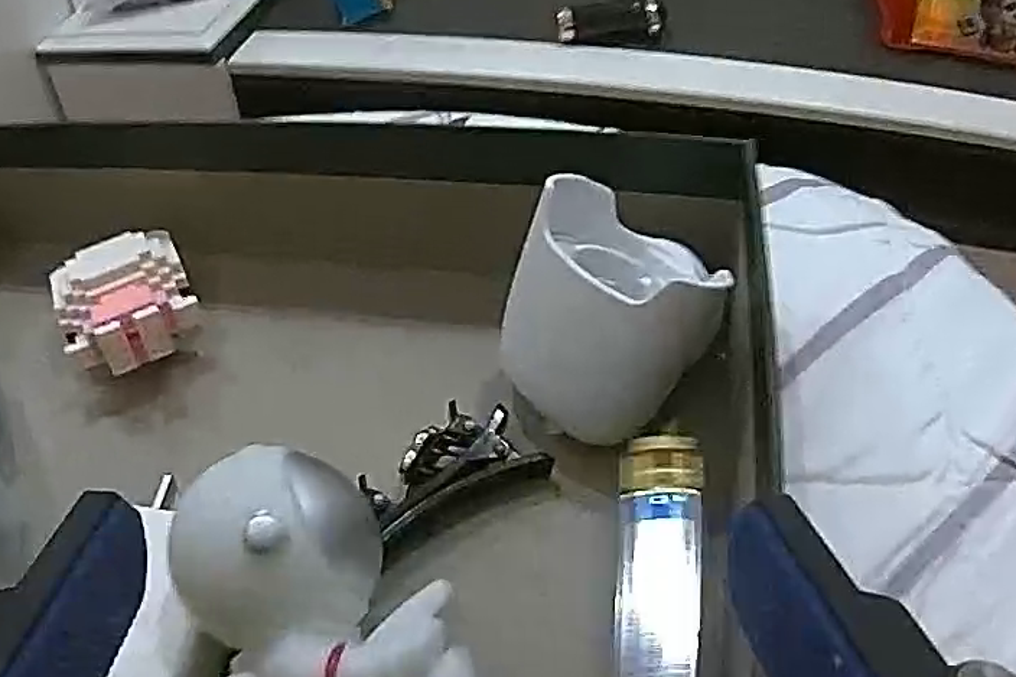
If the astronaut tows the pink block toy behind it, which way is the pair heading in the image, left or right?
right
For someone looking through this camera's viewfinder, is the tray at <335, 139> on their left or right?
left
Suppose a depth-based mist overlay is applied to the picture. Which of the astronaut or the pink block toy would be hidden less by the mist?
the astronaut
With y growing downward, would a filter keeping objects whose y is smaller than the y of the pink block toy keep the astronaut?
no
If this image were rotated 180 degrees, on which side of the astronaut would the pink block toy be, left or right?
right
